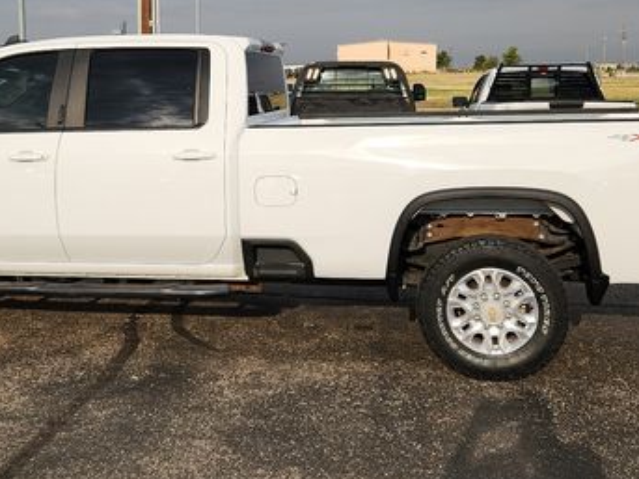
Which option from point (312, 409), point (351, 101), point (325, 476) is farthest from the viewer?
point (351, 101)

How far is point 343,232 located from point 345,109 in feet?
25.6

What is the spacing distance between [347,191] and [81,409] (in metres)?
1.85

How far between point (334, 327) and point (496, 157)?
1.87m

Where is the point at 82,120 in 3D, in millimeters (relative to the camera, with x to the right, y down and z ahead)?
(-1445, -726, 5363)

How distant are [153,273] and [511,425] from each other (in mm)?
2220

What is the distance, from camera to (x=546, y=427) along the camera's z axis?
4603 millimetres

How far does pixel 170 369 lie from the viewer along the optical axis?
17.3ft

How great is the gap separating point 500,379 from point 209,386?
5.25 feet

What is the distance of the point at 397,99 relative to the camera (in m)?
12.8

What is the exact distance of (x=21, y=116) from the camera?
5409 mm

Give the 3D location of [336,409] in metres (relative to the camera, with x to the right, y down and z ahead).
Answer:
(0.08, 0.87, 4.76)

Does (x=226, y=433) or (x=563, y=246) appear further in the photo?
(x=563, y=246)

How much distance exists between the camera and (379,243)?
16.9 feet

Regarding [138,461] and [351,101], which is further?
[351,101]

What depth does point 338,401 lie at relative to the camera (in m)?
4.87

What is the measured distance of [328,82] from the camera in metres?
13.8

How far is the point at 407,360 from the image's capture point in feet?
18.2

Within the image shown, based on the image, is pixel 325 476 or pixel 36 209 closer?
pixel 325 476

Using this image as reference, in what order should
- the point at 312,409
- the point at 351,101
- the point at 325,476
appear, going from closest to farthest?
1. the point at 325,476
2. the point at 312,409
3. the point at 351,101

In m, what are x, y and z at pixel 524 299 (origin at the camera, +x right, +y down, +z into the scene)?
(1.11, 0.32, 5.13)

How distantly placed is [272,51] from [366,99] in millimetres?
6655

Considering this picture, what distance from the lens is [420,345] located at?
19.2 ft
